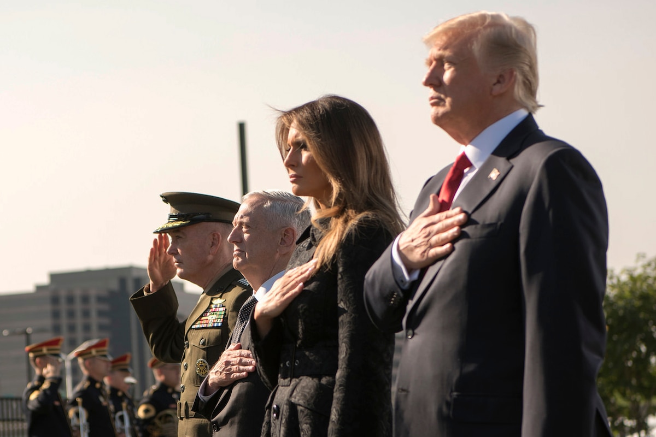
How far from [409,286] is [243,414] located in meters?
1.80

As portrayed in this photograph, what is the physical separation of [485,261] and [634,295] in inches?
1193

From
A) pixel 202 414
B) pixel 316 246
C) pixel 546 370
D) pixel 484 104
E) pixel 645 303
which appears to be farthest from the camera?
pixel 645 303

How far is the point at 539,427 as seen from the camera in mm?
2590

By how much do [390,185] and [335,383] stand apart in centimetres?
96

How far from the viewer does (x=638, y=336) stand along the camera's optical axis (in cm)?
3011

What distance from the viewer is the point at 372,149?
164 inches

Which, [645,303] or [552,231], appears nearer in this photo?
[552,231]

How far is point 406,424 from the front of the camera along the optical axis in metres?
2.97

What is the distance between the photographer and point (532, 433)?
260 cm

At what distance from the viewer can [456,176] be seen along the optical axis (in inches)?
126

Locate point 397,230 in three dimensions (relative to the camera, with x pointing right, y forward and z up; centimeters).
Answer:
(27, 398, -5)

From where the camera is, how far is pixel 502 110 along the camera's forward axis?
3.13 m

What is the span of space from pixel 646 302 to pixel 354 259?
2953cm

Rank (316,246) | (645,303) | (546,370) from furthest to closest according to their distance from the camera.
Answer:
(645,303), (316,246), (546,370)

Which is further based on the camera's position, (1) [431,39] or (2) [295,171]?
(2) [295,171]

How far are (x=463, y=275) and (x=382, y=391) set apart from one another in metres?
0.91

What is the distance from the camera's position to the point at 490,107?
3.12 metres

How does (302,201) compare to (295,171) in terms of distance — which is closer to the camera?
(295,171)

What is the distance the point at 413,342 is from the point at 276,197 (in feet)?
7.62

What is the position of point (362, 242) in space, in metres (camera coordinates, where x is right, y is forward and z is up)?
(0.13, 3.83, -0.09)

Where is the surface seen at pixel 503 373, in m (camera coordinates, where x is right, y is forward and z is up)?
(0.49, 2.78, -0.43)

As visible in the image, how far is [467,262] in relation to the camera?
2871mm
